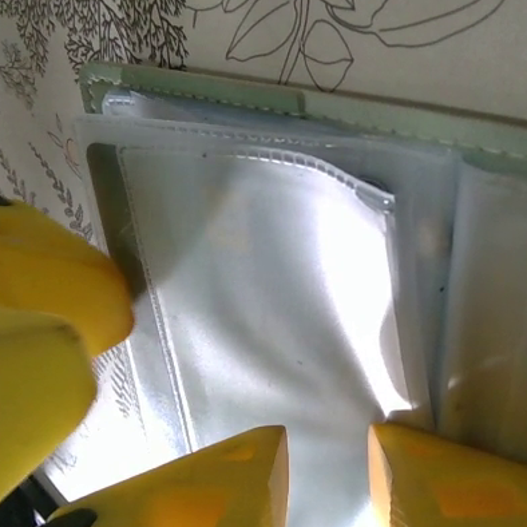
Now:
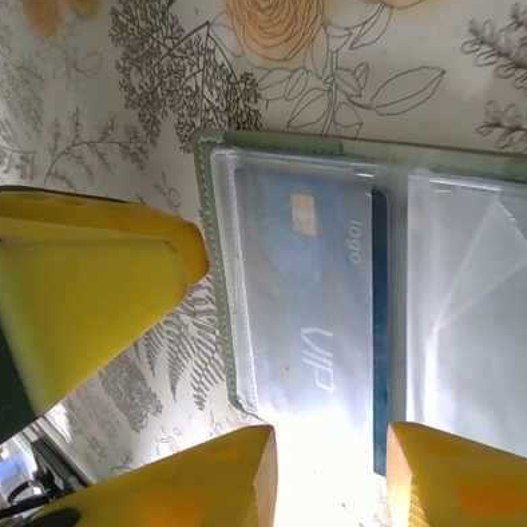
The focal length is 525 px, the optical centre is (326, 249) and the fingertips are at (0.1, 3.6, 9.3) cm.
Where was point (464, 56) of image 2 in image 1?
out of view
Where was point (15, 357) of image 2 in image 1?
out of view
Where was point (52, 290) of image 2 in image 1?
out of view
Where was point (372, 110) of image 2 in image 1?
[373, 36]
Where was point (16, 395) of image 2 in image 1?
out of view
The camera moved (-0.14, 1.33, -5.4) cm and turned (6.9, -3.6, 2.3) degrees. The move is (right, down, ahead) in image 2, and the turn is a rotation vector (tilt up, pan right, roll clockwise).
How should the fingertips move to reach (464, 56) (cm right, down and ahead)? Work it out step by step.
In image 1: out of view, so can't triangulate
Depth ≈ 10.6 cm
Right of the camera = (x − centre x) × depth ÷ focal length = (464 − 326) × 10.6 ÷ 525 = 2.8 cm
Down from the camera = (y − centre y) × depth ÷ focal length = (56 − 249) × 10.6 ÷ 525 = -3.9 cm
From the fingertips = (right, down, depth) − fingertips = (2.8, -3.9, 10.6) − (0.1, 3.6, 9.3) = (2.7, -7.5, 1.3) cm
If I closed now, would that point be between the fingertips? no
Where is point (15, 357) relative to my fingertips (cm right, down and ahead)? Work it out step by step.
In image 1: out of view, so can't triangulate
Depth ≈ 9.9 cm
Right of the camera = (x − centre x) × depth ÷ focal length = (15 − 326) × 9.9 ÷ 525 = -5.9 cm
Down from the camera = (y − centre y) × depth ÷ focal length = (357 − 249) × 9.9 ÷ 525 = 2.0 cm
From the fingertips = (right, down, depth) − fingertips = (-5.9, 2.0, 9.9) − (0.1, 3.6, 9.3) = (-6.0, -1.6, 0.6) cm
If I closed now, would that point be between the fingertips? no
